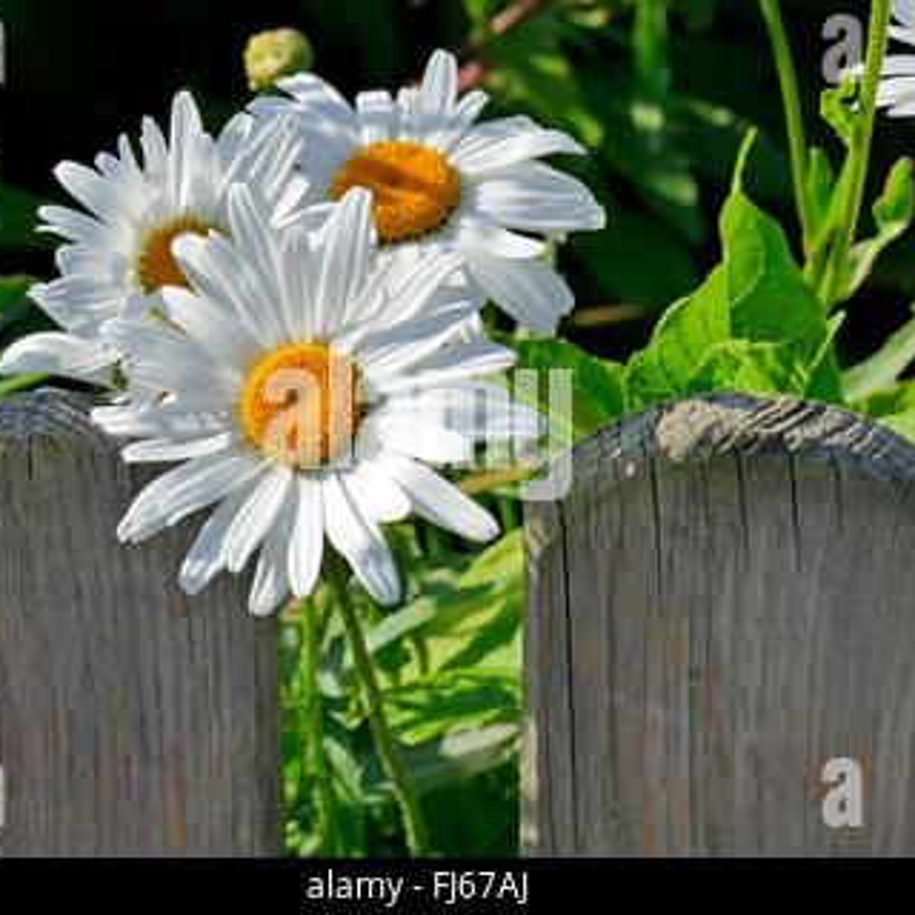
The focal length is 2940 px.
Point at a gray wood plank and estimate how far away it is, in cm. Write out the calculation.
Pixel: (739, 636)
Edge pixels: (624, 853), (859, 418)
Size in the image = √((859 − 624)² + (853 − 418)²) = 494 px
Real size ≈ 10.0 cm
Depth = focal length × real size ÷ size in the image = 2940 × 10.0 ÷ 494 = 59.5 cm
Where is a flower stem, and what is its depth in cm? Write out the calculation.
Pixel: (376, 707)
Edge pixels: (330, 556), (424, 856)
Size in the image = √((424 − 330)² + (856 − 556)²) = 314 px
Real size ≈ 6.9 cm
Depth = focal length × real size ÷ size in the image = 2940 × 6.9 ÷ 314 = 64.6 cm
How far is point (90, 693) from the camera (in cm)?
60.8
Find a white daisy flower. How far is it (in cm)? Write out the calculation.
Pixel: (284, 418)
Edge pixels: (118, 533), (507, 350)
Size in the image = √((507 − 118)² + (533 − 350)²) = 430 px
Real size ≈ 8.3 cm
Depth = focal length × real size ÷ size in the image = 2940 × 8.3 ÷ 430 = 56.7 cm
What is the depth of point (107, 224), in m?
0.620
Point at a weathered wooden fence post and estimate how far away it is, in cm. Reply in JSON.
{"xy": [44, 653], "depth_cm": 60.4}
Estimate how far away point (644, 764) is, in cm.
60.7
